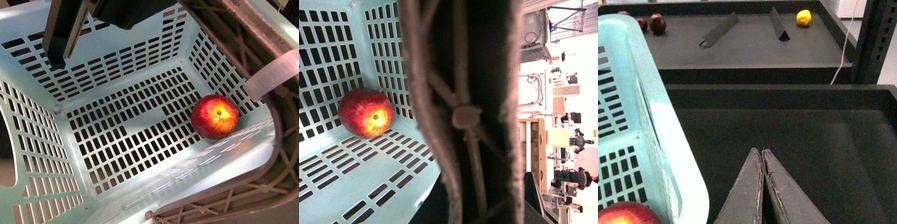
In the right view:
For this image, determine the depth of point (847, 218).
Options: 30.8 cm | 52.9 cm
52.9 cm
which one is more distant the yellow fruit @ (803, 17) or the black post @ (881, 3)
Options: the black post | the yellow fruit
the yellow fruit
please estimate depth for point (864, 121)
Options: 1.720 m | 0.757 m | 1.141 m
0.757 m
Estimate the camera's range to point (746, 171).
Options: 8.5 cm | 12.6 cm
8.5 cm
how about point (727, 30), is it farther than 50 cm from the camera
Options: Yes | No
Yes
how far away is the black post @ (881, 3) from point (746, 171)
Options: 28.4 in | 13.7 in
28.4 in
